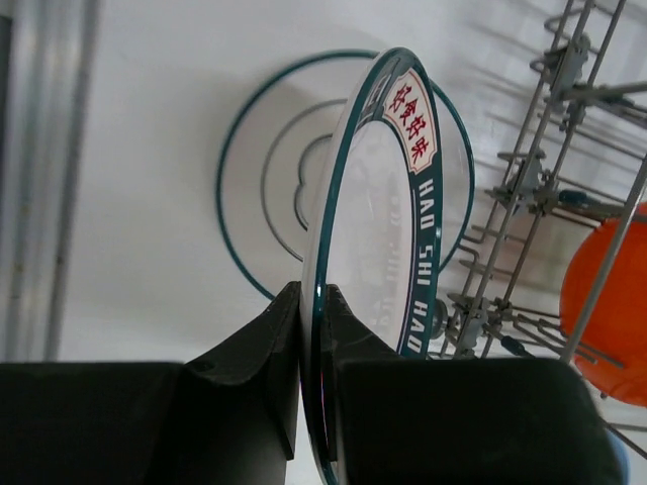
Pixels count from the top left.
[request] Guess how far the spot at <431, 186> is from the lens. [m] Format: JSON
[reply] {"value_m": 0.237}
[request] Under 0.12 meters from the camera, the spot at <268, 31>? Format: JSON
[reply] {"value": false}
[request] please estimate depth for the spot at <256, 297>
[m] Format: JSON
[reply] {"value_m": 0.323}
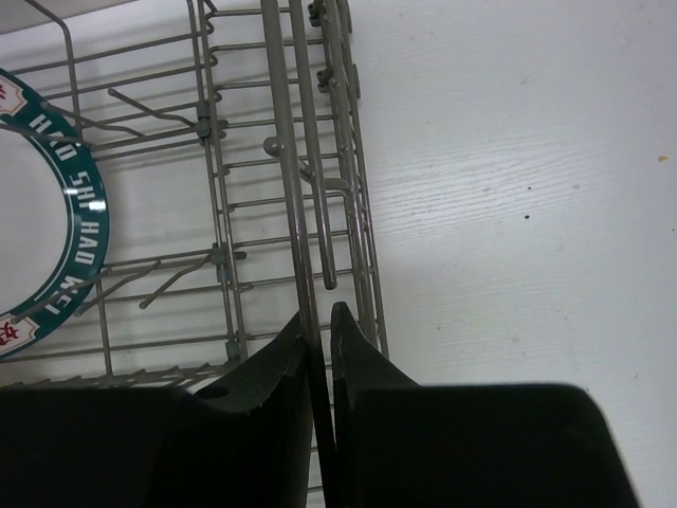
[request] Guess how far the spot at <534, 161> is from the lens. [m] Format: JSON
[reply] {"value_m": 0.322}
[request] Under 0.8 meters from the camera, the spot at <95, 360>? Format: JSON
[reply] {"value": true}
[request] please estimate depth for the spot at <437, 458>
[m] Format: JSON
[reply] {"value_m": 0.031}
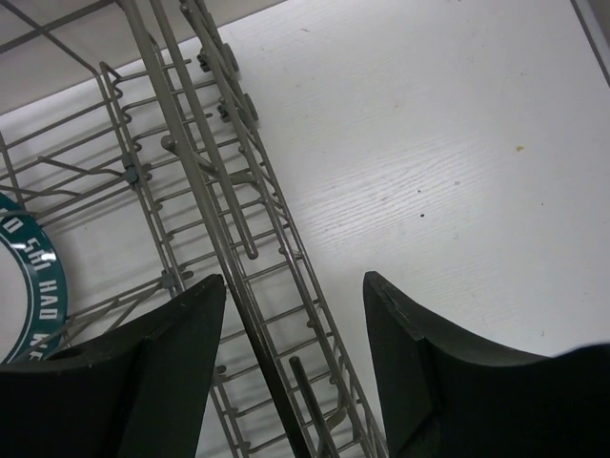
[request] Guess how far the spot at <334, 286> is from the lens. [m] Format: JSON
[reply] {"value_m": 0.342}
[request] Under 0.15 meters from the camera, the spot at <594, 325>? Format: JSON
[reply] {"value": false}
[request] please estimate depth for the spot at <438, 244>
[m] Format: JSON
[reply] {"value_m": 0.339}
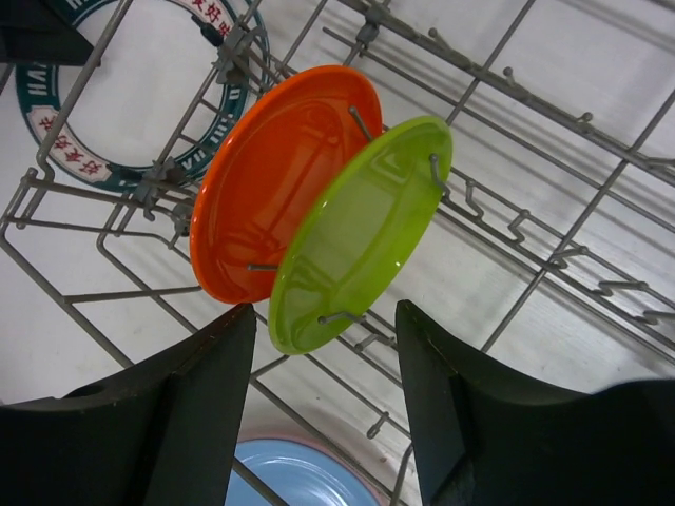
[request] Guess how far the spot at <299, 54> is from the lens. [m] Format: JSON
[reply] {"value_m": 0.350}
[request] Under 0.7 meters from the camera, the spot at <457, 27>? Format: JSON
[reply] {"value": true}
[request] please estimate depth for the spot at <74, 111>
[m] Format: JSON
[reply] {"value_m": 0.385}
